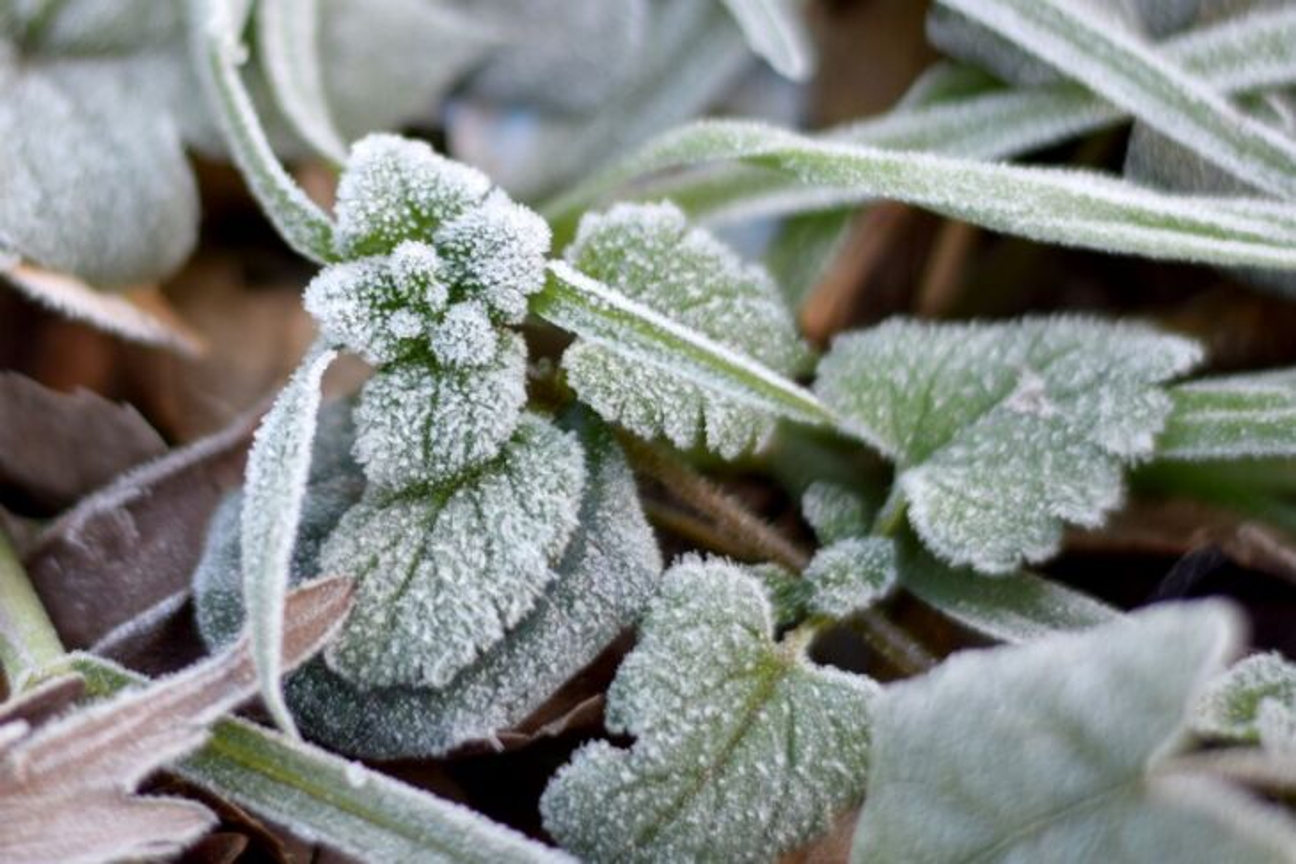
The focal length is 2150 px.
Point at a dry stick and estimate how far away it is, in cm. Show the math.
Location: (767, 545)
Edge pixels: (622, 435), (931, 666)
Span in pixels = √((931 - 622)² + (666 - 435)²) = 386 px
Real span ≈ 3.1 cm
Depth = focal length · real span / span in pixels = 2150 · 3.1 / 386 = 17.3 cm
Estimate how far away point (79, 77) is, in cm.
19.2
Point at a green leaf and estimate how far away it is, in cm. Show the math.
Location: (503, 669)
Edge pixels: (208, 644), (655, 584)
Span in pixels = √((655 - 208)² + (644 - 584)²) = 451 px
Real span ≈ 3.4 cm
Depth = focal length · real span / span in pixels = 2150 · 3.4 / 451 = 16.2 cm
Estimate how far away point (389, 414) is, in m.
0.159
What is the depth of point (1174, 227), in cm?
16.6
